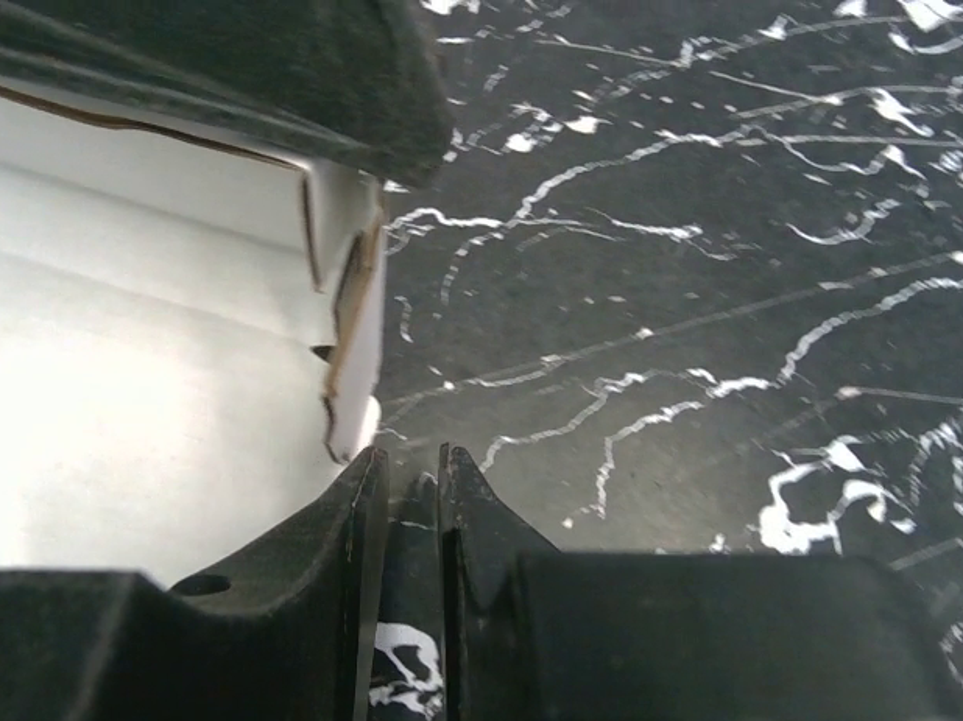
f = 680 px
### tool tip to the box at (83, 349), distance please
(A) 17 centimeters (B) 9 centimeters
B

